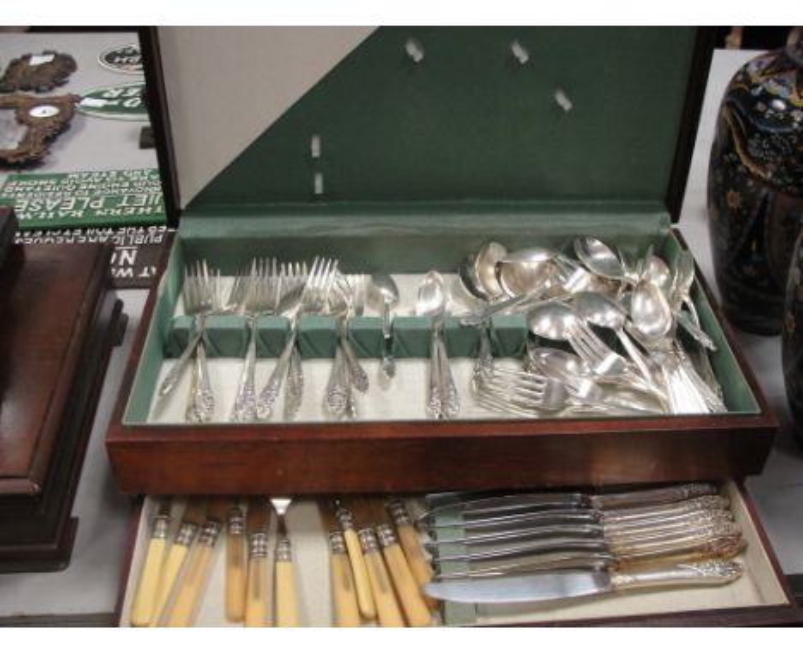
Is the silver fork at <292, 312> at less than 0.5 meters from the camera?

no

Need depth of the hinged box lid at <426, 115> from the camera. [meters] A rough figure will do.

1.02 meters

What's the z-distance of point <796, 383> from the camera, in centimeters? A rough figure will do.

93 centimeters

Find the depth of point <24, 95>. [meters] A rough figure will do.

1.37 meters

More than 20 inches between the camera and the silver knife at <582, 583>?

yes

